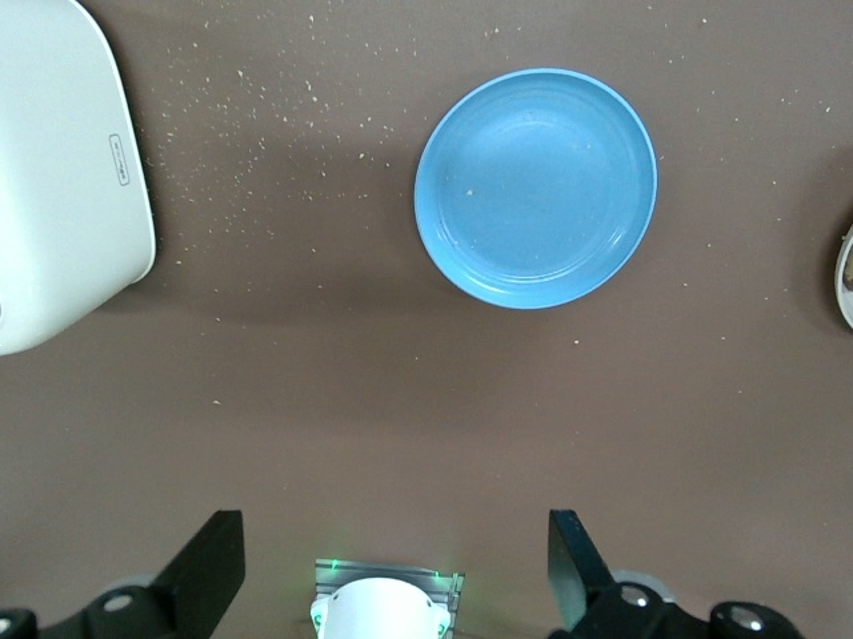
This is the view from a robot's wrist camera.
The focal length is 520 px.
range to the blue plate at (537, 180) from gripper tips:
0.344 m
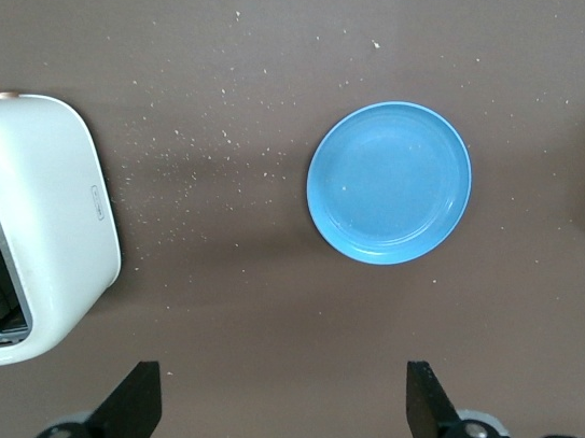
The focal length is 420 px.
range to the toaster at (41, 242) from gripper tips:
0.276 m
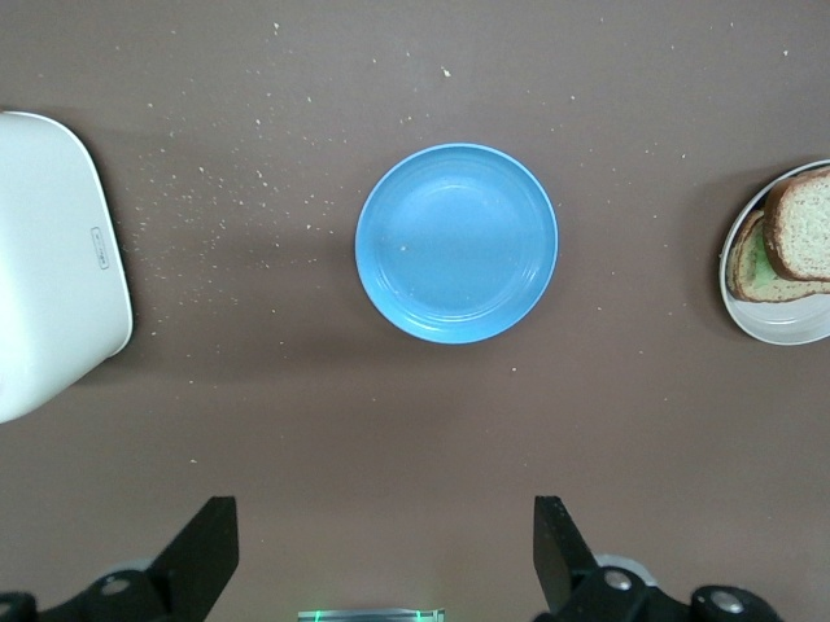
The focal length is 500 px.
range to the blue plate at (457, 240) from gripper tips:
0.373 m
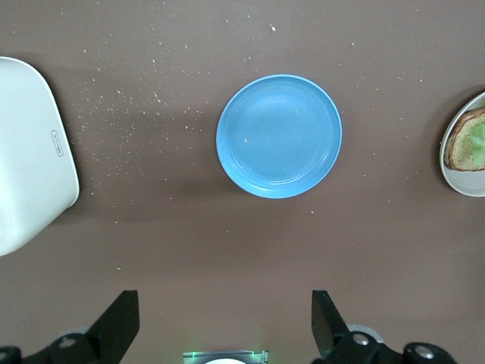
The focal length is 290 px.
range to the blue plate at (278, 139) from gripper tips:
0.350 m
